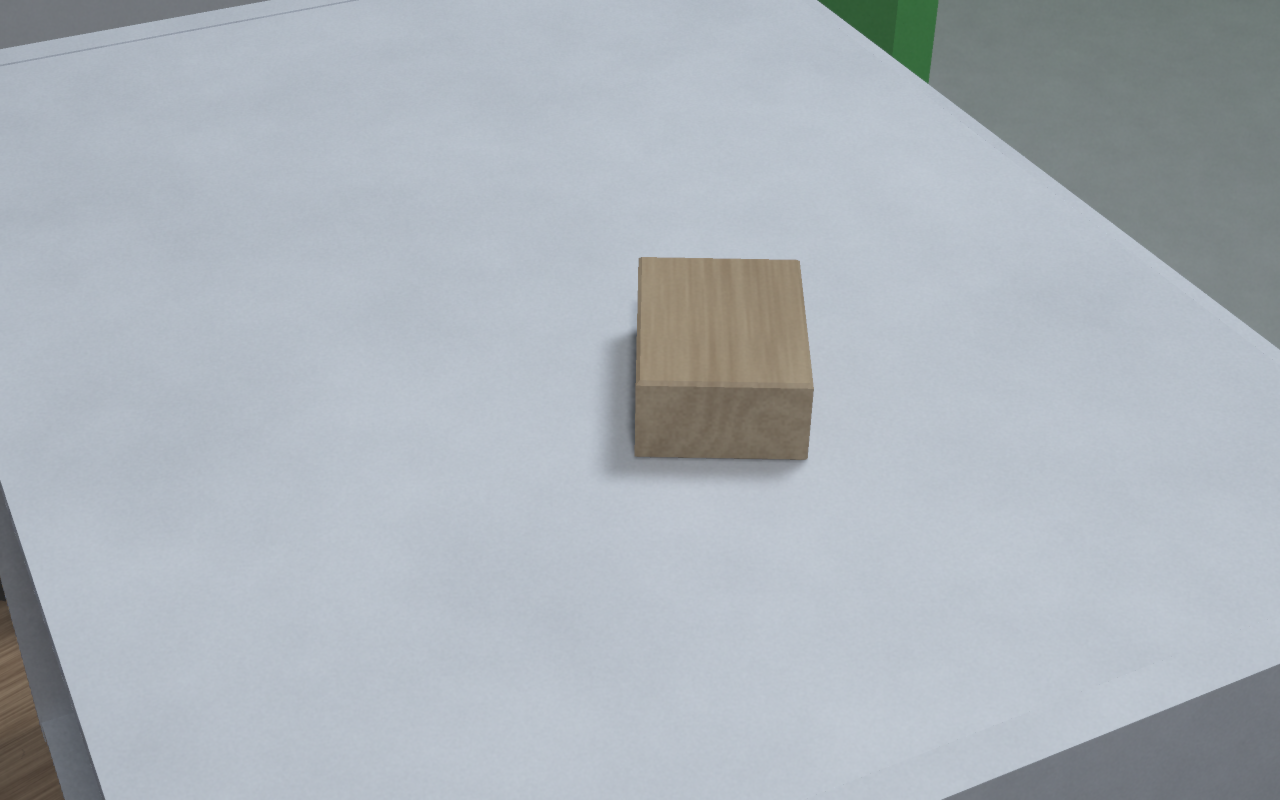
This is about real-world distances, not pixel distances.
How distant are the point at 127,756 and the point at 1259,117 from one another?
2513 millimetres

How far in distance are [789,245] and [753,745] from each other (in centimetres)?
15.4

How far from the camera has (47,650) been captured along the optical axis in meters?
0.597

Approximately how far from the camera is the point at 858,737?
0.295 m

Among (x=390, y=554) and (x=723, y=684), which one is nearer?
(x=723, y=684)

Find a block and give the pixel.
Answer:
(722,359)

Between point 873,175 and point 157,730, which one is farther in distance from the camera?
point 873,175

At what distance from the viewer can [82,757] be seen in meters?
0.601

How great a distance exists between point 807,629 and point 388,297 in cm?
13.3

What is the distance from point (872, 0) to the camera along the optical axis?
163.8 cm

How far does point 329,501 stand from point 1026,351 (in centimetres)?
15.0

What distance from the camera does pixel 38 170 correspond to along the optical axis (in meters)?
0.438

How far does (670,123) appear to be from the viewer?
46.2 cm

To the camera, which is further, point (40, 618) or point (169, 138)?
point (40, 618)

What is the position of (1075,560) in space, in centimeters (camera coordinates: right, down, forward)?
(8.0, 2.9, 33.1)

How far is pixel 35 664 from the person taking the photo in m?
0.598

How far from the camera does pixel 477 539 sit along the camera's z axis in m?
0.333

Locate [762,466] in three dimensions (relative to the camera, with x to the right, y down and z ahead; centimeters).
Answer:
(2.4, 1.3, 35.1)
